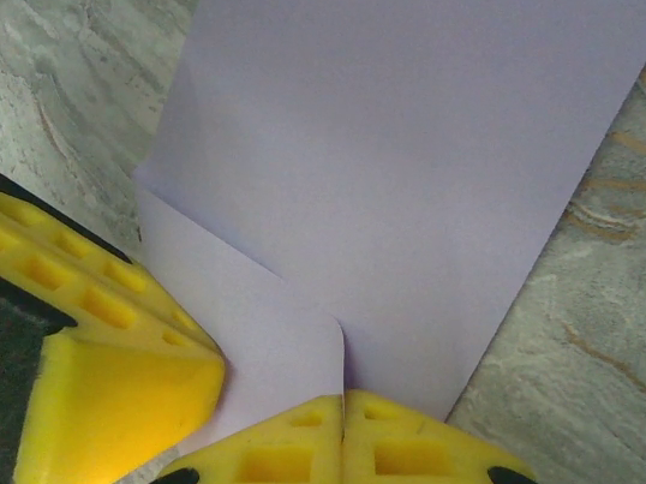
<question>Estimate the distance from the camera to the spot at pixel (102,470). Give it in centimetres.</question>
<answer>About 8.2 cm.</answer>
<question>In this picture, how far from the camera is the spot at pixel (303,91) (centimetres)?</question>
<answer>About 10.2 cm.</answer>
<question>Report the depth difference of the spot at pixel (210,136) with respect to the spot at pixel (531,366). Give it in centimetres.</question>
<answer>About 3.8 cm.</answer>
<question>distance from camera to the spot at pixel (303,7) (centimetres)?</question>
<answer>About 10.1 cm.</answer>
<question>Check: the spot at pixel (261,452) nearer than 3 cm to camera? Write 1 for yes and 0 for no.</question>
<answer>0</answer>
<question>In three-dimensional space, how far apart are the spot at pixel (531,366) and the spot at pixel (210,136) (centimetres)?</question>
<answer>About 8.7 cm.</answer>
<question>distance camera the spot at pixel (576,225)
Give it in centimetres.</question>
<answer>About 7.4 cm.</answer>
